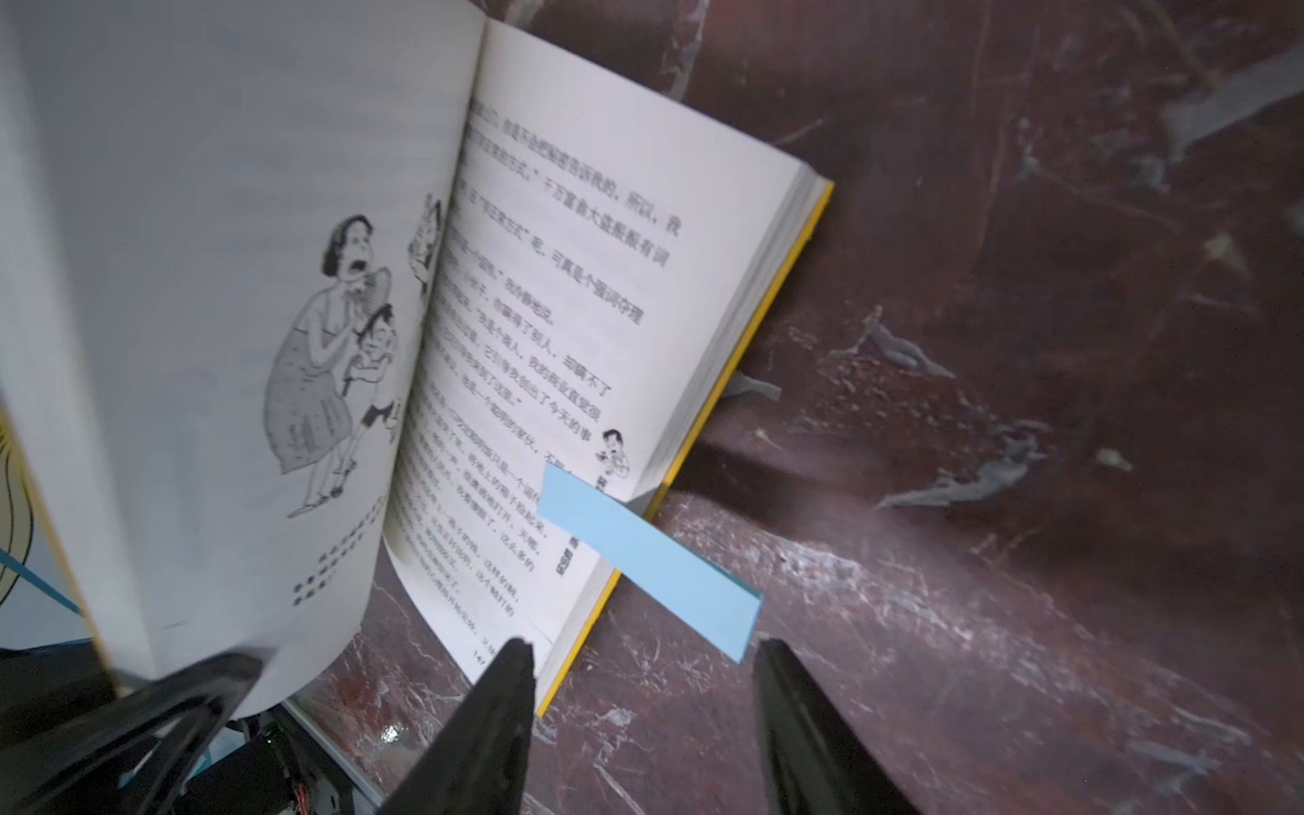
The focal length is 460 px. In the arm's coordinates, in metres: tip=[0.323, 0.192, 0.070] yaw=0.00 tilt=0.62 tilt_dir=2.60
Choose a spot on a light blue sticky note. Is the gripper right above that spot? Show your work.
Light blue sticky note: pixel (685, 581)
Spot straight below the gripper: (703, 591)
Gap right in the image ≈ -0.005 m
Gap up in the image ≈ 0.000 m
Image right, in the arm's axes = (cos(yaw), sin(yaw)) = (cos(0.00), sin(0.00)) = (1.000, 0.000)
Image up, in the arm's axes = (-sin(yaw), cos(yaw)) = (0.000, 1.000)
Move = gap right × image right + gap up × image up = -0.005 × (1.000, 0.000) + 0.000 × (0.000, 1.000) = (-0.005, 0.000) m
New position = tip + move = (0.323, 0.192) + (-0.005, 0.000) = (0.318, 0.192) m
Distance to move = √((-0.005)² + 0.000²) = 0.005 m
Lined up (within 0.02 m)? 0.005 < 0.02, so yes
